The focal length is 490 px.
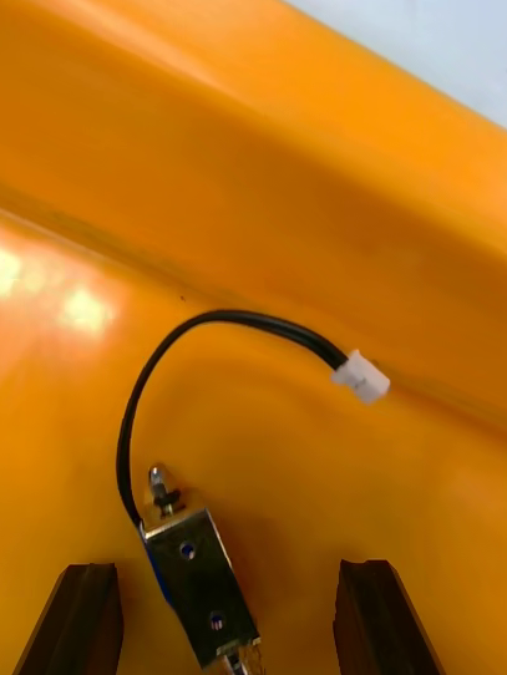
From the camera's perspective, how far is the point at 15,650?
9.7 cm

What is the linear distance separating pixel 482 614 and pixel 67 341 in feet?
0.400

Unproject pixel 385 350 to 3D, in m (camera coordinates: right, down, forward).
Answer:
(0.027, 0.003, 0.103)

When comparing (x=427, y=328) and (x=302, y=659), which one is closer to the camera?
(x=427, y=328)

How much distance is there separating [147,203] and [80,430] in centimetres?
5.3

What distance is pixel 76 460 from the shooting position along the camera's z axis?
10.3cm

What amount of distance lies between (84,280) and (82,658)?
72 millimetres

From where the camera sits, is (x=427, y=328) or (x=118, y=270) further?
(x=118, y=270)

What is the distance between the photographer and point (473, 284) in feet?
0.220

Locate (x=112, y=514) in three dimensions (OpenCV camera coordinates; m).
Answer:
(-0.031, 0.039, 0.104)

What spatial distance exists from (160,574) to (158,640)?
0.079 feet

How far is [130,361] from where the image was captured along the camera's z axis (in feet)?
0.356

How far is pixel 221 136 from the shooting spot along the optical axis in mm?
57

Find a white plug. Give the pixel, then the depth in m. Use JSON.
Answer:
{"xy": [360, 376], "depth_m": 0.080}

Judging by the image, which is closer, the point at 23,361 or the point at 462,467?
the point at 23,361

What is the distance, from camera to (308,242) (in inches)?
2.87

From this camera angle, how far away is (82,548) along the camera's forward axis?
0.102 metres

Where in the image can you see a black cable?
(237, 316)

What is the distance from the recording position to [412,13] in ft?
0.466
